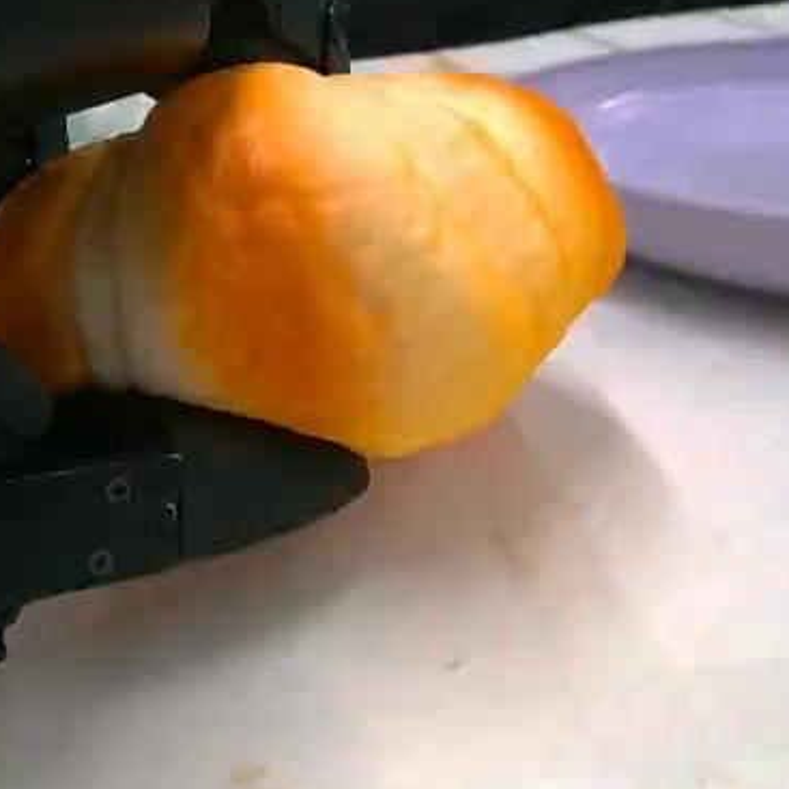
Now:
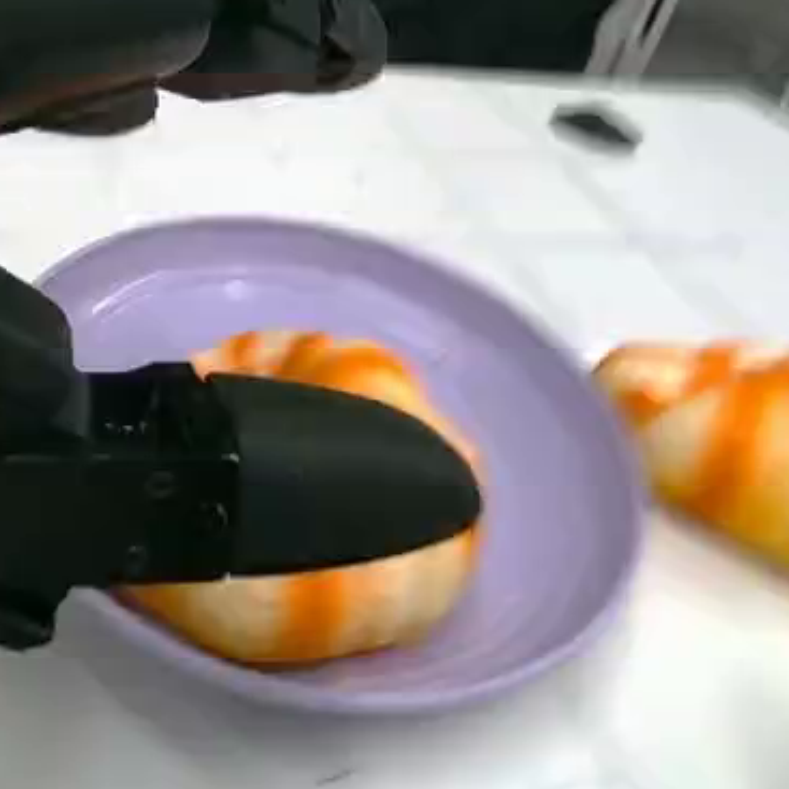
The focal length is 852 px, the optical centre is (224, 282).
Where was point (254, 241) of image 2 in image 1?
[707, 62]
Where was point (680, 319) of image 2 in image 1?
out of view
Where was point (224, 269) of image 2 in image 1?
[681, 92]
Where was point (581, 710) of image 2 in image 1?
out of view
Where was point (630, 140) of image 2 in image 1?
out of view
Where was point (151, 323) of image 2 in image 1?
[626, 131]
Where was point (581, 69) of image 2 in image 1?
out of view
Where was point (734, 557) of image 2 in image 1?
out of view
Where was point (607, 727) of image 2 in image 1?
out of view
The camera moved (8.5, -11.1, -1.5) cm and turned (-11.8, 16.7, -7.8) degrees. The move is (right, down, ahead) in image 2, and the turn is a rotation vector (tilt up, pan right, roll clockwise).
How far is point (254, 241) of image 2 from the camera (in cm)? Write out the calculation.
In image 1: (707, 62)
Lens distortion: small
With the camera's turn undone = (707, 62) rotated by (11.8, -16.7, 7.8) degrees = (473, -50)
Disparity in y = -50 - 241 = -291 px
Pixels from centre = -50 - 282 = -332 px
Depth = (focal length · move down - pixels from centre · move ahead) / disparity = (852 · (-11.1) - (-332) · (-1.5)) / (-291) = (-9457.2 - 498) / (-291) = -9955.2 / (-291) = 34.2 cm
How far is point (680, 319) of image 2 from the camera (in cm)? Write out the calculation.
In image 1: out of view, so can't triangulate
Depth by eye ≈ 37.7 cm
